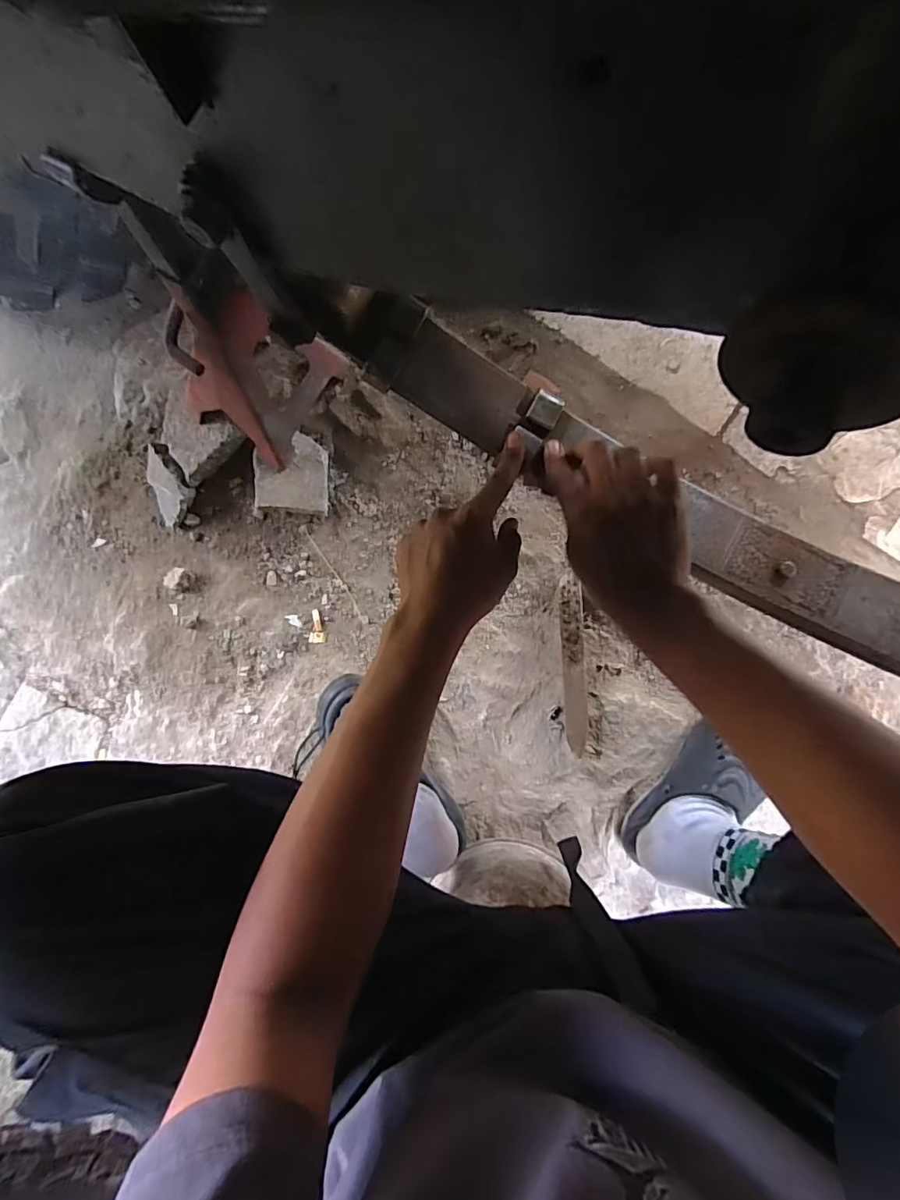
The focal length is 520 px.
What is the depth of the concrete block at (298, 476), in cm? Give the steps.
Opposite edges: (296, 432), (296, 513)
True size ≈ 11.5 cm
Size in the image = 513 - 432 = 81 px
Depth = focal length × true size / size in the image = 520 × 11.5 / 81 = 73.8 cm
